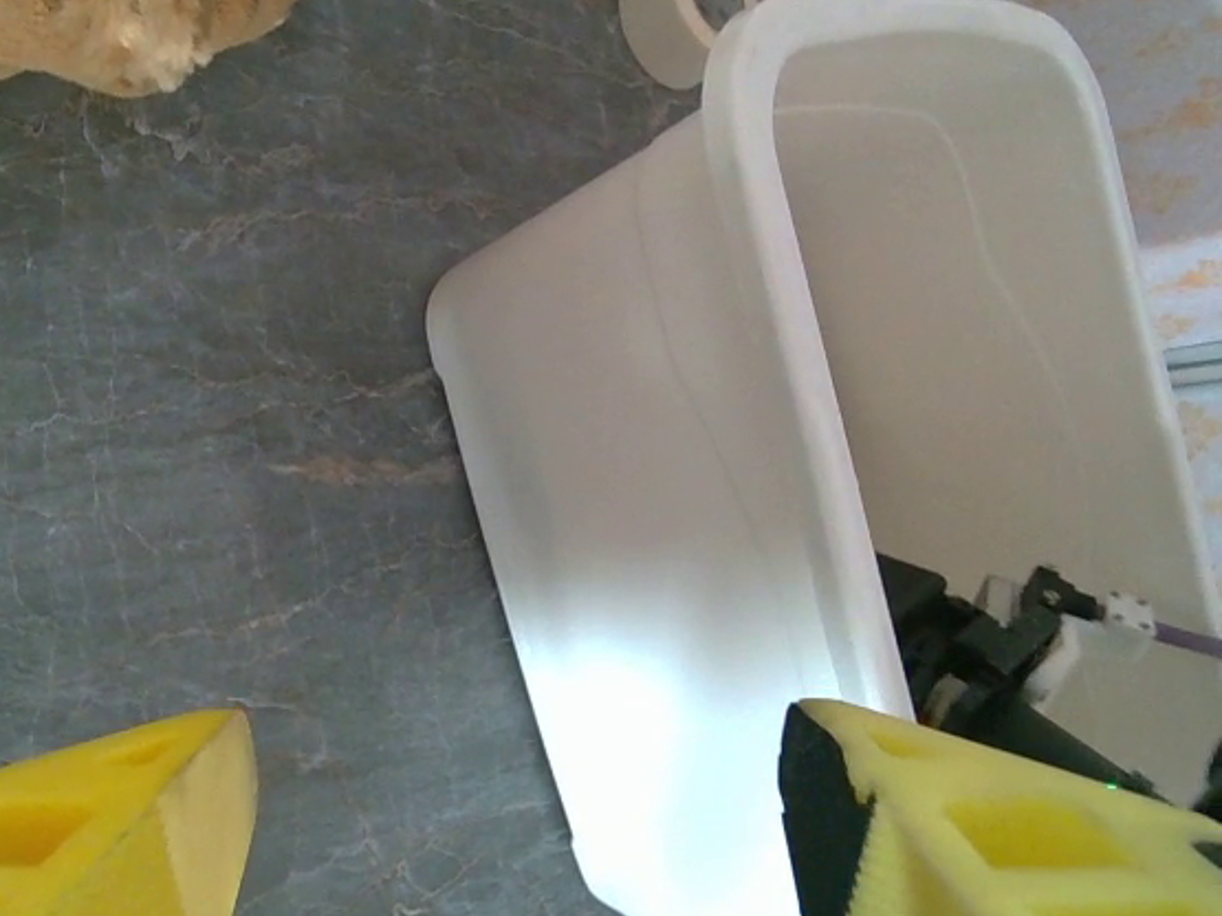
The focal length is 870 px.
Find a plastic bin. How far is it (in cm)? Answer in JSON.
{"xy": [837, 320], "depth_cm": 41.3}
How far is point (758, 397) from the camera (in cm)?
20.6
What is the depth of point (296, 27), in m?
0.327
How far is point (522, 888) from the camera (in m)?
0.343
